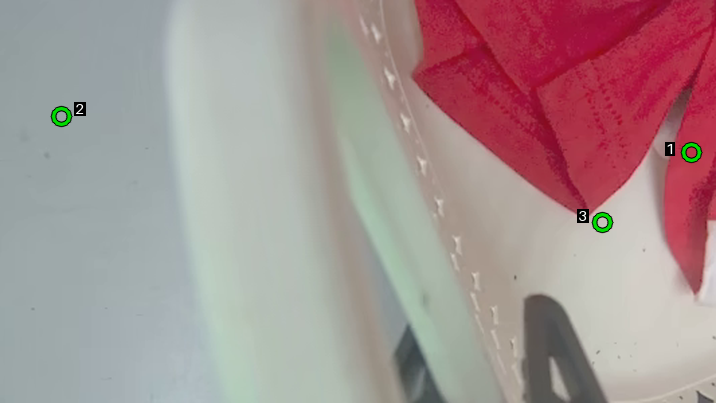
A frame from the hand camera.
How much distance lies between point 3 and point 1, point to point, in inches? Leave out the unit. 1.7
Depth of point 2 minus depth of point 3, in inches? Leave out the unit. 10.8
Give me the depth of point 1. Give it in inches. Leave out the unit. 8.5
